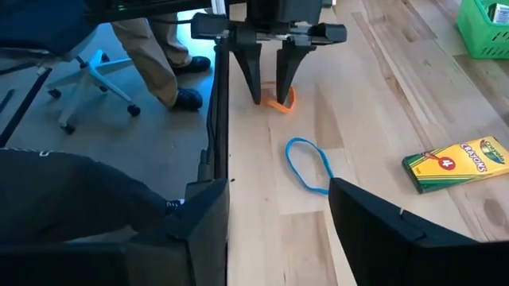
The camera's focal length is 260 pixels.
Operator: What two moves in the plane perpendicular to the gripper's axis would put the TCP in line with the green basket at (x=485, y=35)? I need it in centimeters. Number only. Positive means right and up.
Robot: (+27.4, +7.0)
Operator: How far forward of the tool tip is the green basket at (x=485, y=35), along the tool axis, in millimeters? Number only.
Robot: 254
